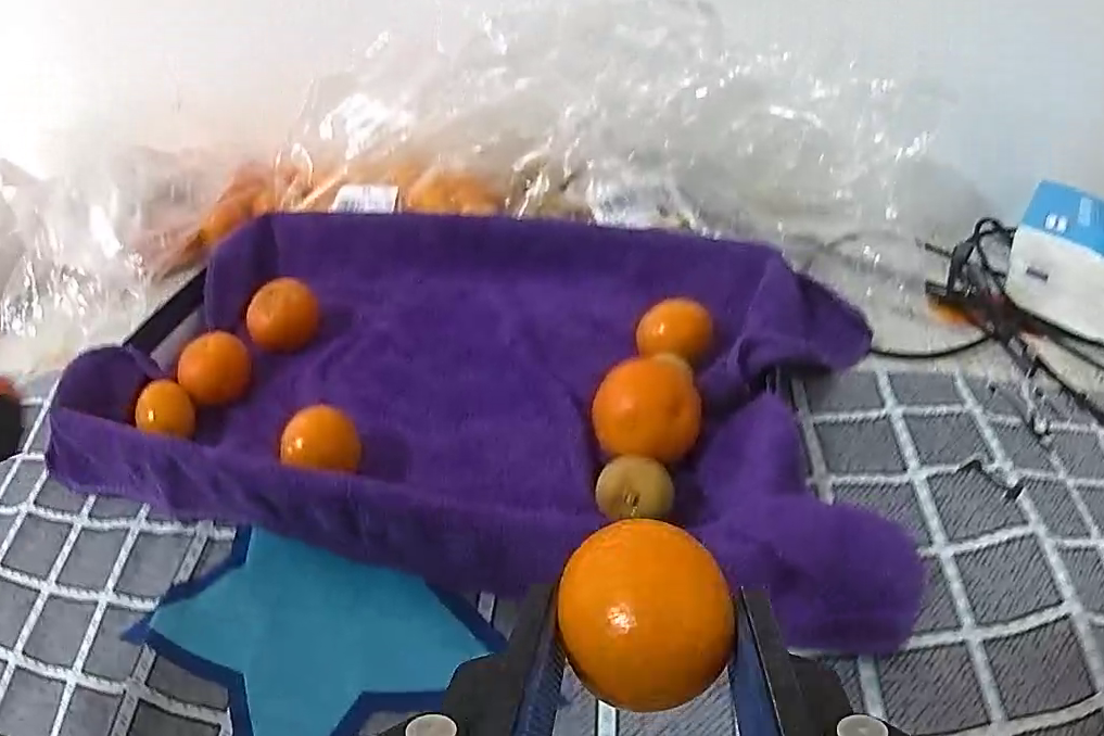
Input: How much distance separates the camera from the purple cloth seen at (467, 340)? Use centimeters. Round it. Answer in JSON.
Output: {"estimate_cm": 32}
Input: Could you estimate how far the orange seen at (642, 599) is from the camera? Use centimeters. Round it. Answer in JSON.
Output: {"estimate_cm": 10}
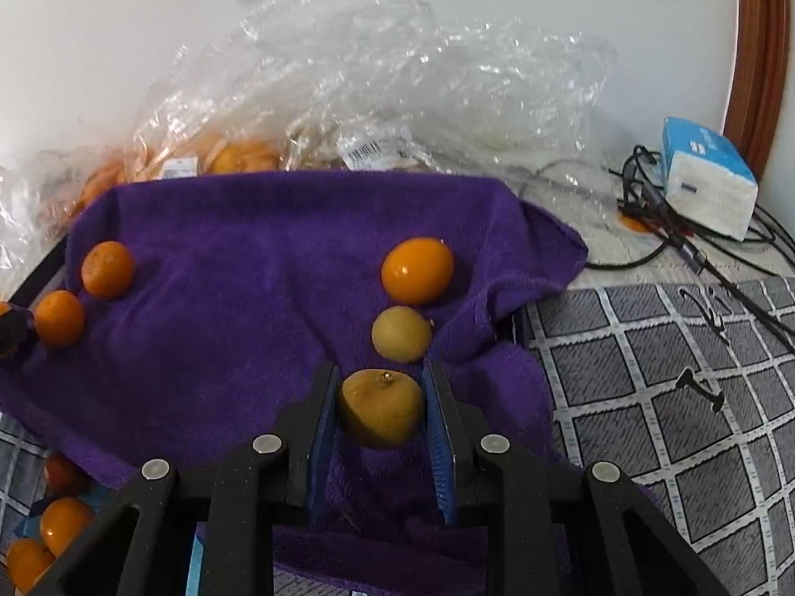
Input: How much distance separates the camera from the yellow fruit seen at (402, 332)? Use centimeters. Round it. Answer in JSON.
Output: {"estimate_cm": 15}
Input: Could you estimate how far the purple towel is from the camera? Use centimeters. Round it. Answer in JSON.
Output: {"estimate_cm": 20}
